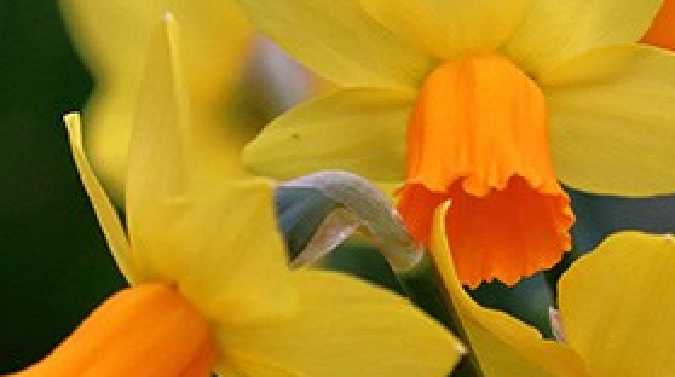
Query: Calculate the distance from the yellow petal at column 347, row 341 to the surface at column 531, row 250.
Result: about 3.4 cm
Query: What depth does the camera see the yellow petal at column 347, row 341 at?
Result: about 38.9 cm
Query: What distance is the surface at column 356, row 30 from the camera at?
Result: about 43.7 cm
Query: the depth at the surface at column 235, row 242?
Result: about 39.0 cm
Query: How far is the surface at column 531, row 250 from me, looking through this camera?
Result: about 41.1 cm
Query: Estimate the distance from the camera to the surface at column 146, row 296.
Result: about 40.6 cm
